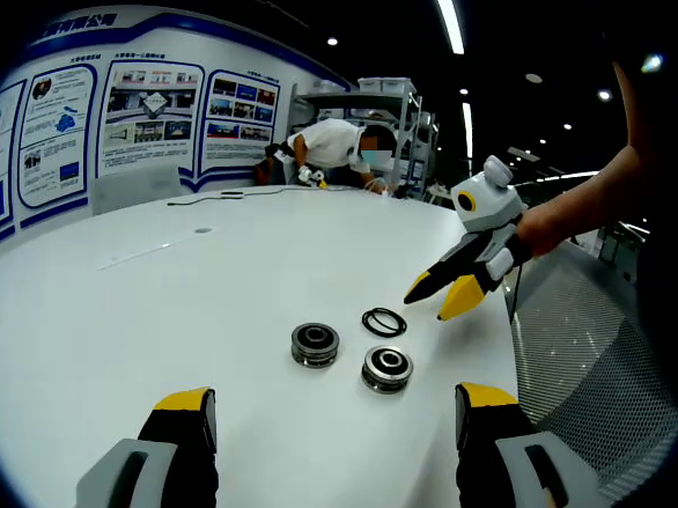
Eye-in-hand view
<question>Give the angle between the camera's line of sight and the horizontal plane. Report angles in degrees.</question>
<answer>21</answer>
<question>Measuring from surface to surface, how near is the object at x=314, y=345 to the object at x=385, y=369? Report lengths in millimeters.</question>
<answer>24</answer>
